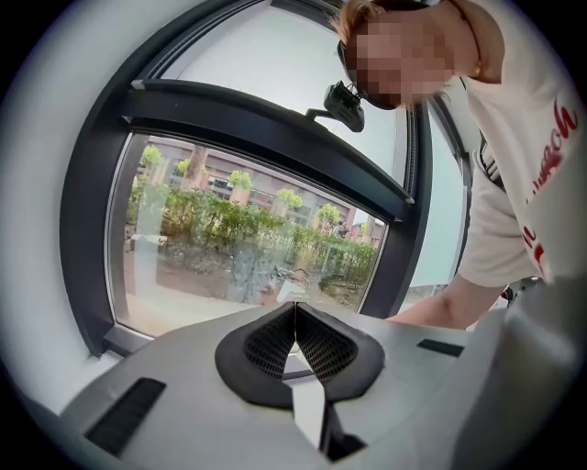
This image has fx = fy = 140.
distance camera the spot at (398, 253)
Answer in mm. Format: JSON
Answer: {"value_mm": 423}
How far does the spot at (242, 278) sit from the spot at (204, 136) (mm)? Format: JSON
Answer: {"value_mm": 354}
For the spot at (247, 132) and the spot at (317, 132), whose distance to the camera is larger? Format: JSON
Answer: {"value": "spot at (317, 132)"}
distance camera the spot at (204, 136)
Answer in mm. Format: JSON
Answer: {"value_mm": 228}
Relative to the camera, is the spot at (242, 278) nearer than the spot at (419, 264)? Format: JSON
Answer: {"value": true}
I need to know if the spot at (240, 249) is closer than 520 millimeters to the camera. Format: JSON
Answer: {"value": true}
